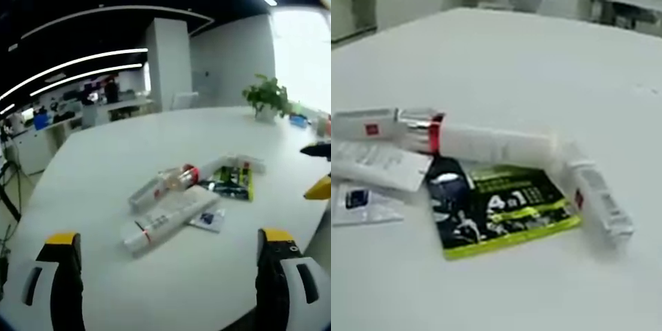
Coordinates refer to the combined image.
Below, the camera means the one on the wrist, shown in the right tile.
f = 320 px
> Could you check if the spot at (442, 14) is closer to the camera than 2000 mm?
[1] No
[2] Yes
[2]
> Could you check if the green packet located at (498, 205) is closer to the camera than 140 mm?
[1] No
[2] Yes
[1]
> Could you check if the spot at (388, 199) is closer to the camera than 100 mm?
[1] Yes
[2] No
[2]
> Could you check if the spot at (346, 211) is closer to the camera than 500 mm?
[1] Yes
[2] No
[1]
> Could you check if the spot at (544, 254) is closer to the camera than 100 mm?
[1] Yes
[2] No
[2]
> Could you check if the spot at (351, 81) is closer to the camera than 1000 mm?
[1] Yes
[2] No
[1]
